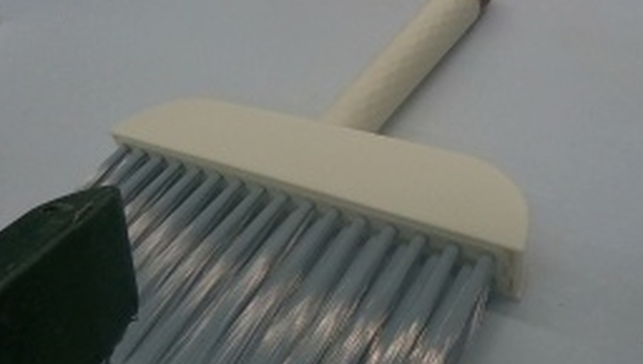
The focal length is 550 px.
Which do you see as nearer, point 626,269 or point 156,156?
point 626,269

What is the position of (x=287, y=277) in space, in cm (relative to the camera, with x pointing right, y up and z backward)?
(-1.0, -3.0, -16.9)

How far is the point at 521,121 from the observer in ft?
0.663

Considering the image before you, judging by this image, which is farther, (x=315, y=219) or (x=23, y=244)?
(x=315, y=219)

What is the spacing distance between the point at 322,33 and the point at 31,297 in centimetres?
24.2

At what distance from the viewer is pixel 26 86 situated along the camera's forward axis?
1.027 ft

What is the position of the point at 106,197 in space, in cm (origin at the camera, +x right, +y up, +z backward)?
(-3.2, -0.2, -8.5)

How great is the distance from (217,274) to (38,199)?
9.9 cm

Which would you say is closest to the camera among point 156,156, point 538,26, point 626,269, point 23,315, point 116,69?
point 23,315

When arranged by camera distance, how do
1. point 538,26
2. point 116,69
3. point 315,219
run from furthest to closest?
1. point 116,69
2. point 538,26
3. point 315,219

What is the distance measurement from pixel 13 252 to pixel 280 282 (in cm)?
10.3

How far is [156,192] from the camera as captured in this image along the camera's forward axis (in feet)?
0.675

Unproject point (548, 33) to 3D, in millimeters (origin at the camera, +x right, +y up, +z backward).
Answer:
(105, 68, -246)

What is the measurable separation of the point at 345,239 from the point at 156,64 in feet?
0.607

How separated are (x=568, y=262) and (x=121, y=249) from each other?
0.121 m

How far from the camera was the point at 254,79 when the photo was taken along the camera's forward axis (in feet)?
0.880

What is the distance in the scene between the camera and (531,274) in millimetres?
150

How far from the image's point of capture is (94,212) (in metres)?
0.081

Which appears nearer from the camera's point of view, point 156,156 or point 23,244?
point 23,244

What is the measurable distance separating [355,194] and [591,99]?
0.107 m

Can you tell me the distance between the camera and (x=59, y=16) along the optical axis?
0.386 m

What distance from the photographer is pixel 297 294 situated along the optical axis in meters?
0.165

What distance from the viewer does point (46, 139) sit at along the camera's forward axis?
0.868ft
